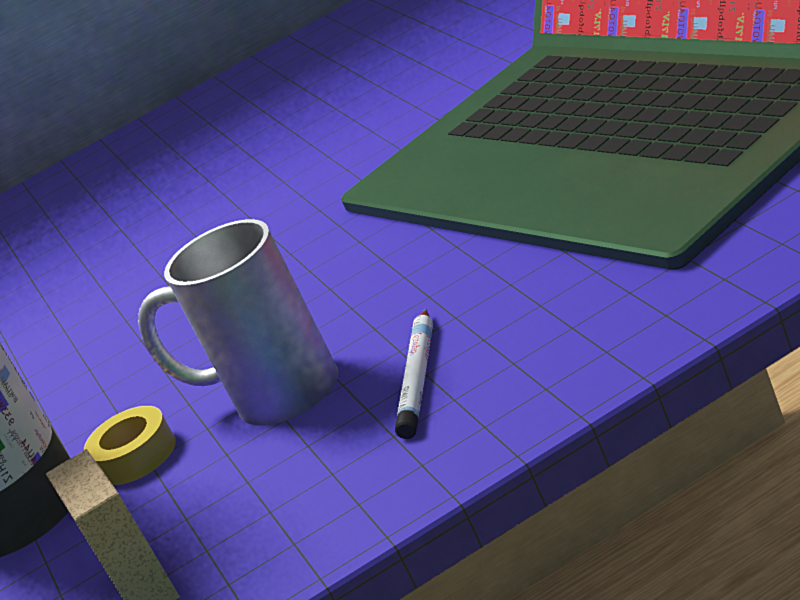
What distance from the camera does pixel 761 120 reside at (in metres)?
1.081

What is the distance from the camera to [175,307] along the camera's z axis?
3.990ft

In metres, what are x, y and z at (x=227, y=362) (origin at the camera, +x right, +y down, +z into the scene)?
(-0.101, 0.036, 1.010)

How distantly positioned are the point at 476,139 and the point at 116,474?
367mm

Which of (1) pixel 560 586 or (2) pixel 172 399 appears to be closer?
(2) pixel 172 399

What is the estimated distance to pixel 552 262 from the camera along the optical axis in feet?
3.479

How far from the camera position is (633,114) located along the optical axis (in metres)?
1.159

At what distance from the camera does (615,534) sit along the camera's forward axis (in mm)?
1951

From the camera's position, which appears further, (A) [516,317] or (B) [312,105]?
(B) [312,105]

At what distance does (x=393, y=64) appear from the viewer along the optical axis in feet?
4.752

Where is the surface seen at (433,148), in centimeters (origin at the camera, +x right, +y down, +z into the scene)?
(2.4, -10.9, 124.2)

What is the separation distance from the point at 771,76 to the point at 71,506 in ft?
1.765

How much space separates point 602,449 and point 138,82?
0.802 meters

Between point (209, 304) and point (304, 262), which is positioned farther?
point (304, 262)

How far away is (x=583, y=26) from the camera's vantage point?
1.288 m

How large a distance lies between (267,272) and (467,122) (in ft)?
1.031

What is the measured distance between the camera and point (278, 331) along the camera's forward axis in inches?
39.47

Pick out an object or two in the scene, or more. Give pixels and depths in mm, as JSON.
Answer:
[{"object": "laptop", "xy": [612, 132], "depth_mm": 1148}]
